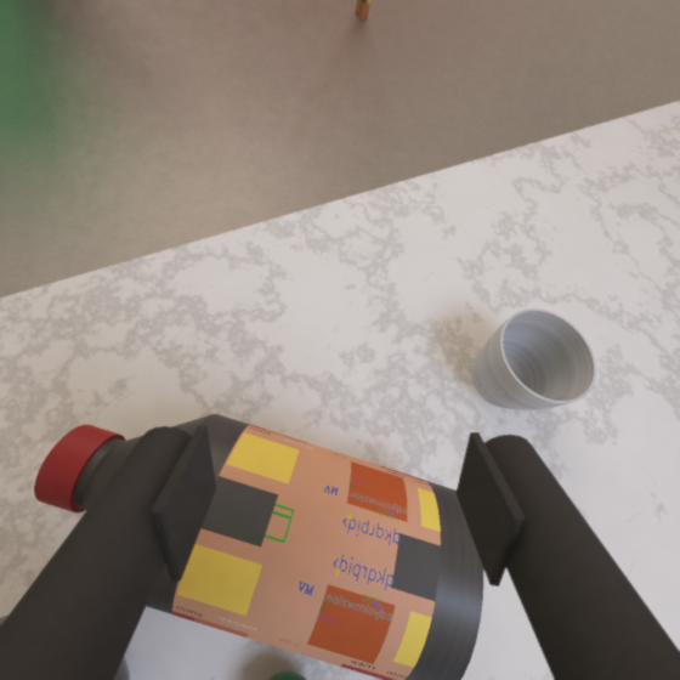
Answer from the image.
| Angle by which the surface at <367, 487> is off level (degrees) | 41° |
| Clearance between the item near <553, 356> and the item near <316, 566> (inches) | 2.3 inches |
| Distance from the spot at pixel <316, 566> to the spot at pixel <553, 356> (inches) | 6.7 inches |
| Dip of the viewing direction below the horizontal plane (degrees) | 65° |
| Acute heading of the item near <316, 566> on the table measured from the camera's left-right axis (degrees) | 16° |
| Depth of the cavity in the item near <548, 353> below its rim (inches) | 1.7 inches |
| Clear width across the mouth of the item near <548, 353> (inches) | 1.9 inches |
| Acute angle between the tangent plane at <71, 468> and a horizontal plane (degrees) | 2° |
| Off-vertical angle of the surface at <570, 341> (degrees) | 4° |
